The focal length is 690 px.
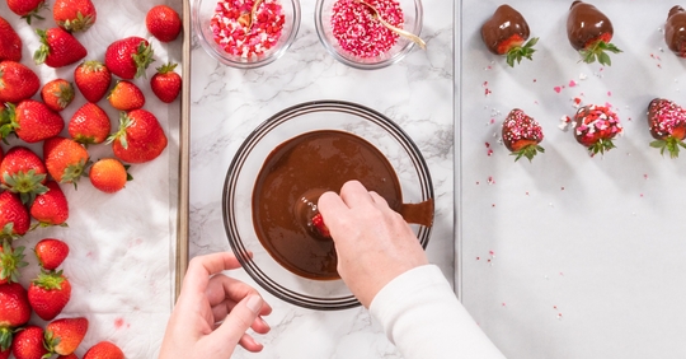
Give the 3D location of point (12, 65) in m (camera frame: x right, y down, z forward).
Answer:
(-0.46, -0.16, 0.90)

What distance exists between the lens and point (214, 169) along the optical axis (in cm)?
101

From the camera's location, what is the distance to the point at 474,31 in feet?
3.28

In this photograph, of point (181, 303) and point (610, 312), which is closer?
point (181, 303)

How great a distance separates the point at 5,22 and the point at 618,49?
863mm

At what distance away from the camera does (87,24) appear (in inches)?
36.7

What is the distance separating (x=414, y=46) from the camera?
3.33 feet

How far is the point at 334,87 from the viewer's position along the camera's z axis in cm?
102

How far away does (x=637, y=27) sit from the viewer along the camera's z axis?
3.34ft

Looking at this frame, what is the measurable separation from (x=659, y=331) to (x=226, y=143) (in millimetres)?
690

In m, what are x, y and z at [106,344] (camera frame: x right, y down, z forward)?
(-0.33, 0.23, 0.95)

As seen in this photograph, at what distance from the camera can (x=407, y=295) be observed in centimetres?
77

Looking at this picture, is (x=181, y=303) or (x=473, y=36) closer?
(x=181, y=303)

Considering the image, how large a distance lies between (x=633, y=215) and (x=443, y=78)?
0.34 metres

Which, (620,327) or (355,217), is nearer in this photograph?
(355,217)

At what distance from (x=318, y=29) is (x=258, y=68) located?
4.1 inches

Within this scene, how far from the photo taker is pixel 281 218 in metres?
0.91

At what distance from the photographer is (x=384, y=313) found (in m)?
0.78

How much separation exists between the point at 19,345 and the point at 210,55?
492mm

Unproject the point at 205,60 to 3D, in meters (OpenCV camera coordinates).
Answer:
(-0.21, -0.18, 1.00)

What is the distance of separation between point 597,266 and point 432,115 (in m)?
0.32
